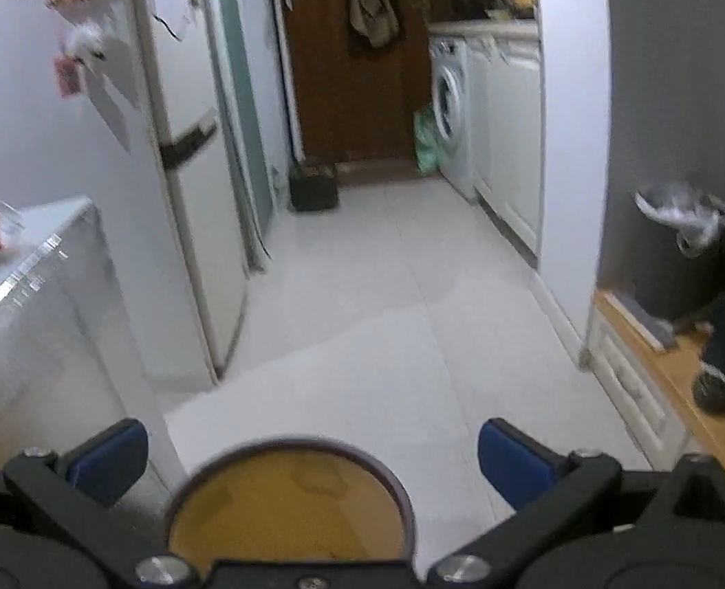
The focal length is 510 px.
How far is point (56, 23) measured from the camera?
36.46 inches

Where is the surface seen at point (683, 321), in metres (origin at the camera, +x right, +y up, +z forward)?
(0.772, -0.062, 1.054)

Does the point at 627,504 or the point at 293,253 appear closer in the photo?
the point at 627,504

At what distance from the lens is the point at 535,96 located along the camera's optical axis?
1547 millimetres

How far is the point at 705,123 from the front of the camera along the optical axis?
39.89 inches

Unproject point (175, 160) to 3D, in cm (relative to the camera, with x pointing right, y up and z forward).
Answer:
(-46.0, 33.4, 117.9)

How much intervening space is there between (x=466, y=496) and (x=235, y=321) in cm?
96.3

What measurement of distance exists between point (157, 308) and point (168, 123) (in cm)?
50.1

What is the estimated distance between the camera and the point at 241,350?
1618 millimetres

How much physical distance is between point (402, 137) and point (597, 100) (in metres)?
2.22

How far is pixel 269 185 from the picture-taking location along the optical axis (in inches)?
102.26

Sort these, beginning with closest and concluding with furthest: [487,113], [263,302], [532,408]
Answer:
[532,408] < [263,302] < [487,113]

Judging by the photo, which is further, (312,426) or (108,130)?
(312,426)

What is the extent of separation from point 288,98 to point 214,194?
1.69m

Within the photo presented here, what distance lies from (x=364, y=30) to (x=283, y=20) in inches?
19.87

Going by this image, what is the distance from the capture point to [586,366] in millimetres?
1389

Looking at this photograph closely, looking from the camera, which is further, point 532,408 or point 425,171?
point 425,171

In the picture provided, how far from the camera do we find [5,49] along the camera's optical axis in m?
0.93

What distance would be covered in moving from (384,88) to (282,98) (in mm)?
652

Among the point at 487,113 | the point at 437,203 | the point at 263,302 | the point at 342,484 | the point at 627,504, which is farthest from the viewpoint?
the point at 437,203

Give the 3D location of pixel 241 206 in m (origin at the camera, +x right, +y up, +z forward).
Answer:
(-0.459, 0.337, 1.896)

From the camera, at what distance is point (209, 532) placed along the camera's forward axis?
0.52 m

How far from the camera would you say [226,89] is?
5.685 ft
